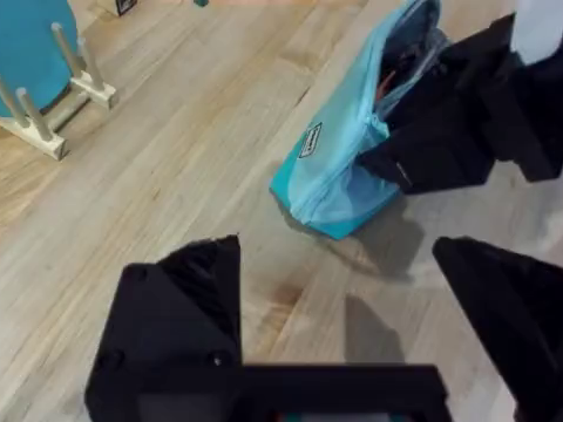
So how far away from us is the surface at (249, 72) in this picture (m)?

0.429 metres

Please determine how far apart the bag at (332, 186) and the surface at (249, 72) are. (in m)

0.183 metres

What's the distance from my viewpoint to the bag at (332, 186) (m)?

0.312 metres

How far from the camera would you say the surface at (400, 150) is (m)?

0.246 metres

Let me know the depth of the surface at (82, 26). (in m)

0.424 metres

What distance is the surface at (440, 36) from the camera at (m)?

0.416 metres

Give the depth of the surface at (81, 128) relative to the camera. (in m)

0.372 metres

How far back from the lens is the surface at (250, 111) (m)?

0.408 metres

